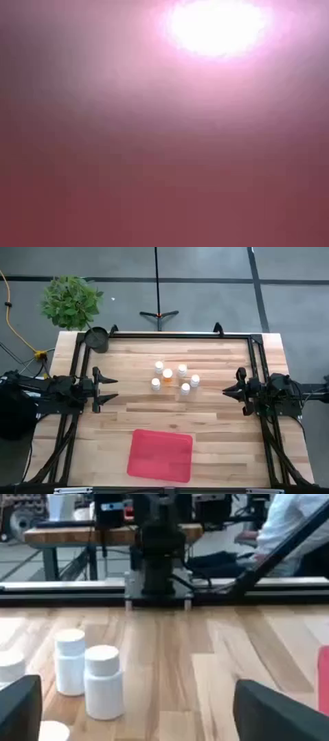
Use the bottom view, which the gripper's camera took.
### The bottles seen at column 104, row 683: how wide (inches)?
1.6 inches

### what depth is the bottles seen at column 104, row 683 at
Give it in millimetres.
413 millimetres

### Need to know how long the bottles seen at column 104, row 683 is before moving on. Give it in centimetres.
7.9 centimetres

